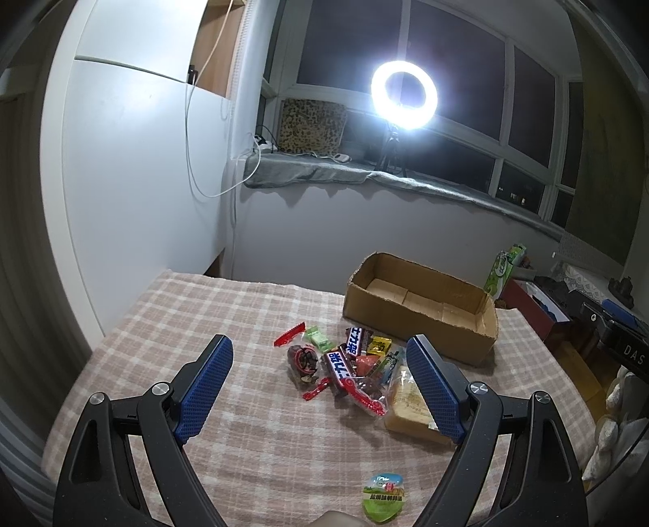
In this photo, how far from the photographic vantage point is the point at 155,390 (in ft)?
0.21

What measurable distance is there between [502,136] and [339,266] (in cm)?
163.3

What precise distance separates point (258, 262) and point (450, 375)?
869 mm

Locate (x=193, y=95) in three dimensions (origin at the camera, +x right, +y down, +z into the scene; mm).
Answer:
(-280, -387, 399)

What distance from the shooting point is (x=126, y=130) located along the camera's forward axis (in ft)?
0.80

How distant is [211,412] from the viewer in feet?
0.72

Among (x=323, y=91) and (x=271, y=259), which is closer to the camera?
(x=271, y=259)

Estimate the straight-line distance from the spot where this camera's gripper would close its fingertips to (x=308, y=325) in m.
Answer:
0.25

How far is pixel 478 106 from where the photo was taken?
1.20 metres

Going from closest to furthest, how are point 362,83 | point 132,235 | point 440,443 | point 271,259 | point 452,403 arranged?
1. point 452,403
2. point 440,443
3. point 132,235
4. point 271,259
5. point 362,83

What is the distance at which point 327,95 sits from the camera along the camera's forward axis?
47.18 inches

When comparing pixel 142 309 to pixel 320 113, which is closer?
pixel 142 309

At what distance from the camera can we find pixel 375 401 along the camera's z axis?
0.22 metres

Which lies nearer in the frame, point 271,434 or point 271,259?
point 271,434

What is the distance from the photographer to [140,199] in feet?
1.10

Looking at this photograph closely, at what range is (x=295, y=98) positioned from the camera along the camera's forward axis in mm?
1191

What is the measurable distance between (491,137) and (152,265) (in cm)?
202.3

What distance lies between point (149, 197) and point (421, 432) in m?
0.54

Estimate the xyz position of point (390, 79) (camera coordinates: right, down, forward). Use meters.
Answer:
(0.263, -0.714, 0.709)

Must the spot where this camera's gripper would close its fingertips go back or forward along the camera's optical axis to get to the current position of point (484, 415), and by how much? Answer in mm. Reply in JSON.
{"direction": "back", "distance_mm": 76}

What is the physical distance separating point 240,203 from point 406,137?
1.15m

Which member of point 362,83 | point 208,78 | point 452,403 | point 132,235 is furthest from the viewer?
point 362,83

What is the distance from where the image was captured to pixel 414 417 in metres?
0.21

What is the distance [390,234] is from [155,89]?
31.67 inches

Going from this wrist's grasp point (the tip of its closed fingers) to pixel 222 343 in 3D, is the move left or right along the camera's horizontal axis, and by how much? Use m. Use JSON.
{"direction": "left", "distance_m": 0.042}

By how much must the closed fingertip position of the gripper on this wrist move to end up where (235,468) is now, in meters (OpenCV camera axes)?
(-0.079, 0.151, 0.038)

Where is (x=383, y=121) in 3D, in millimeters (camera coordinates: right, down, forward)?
(376, -876, 1256)
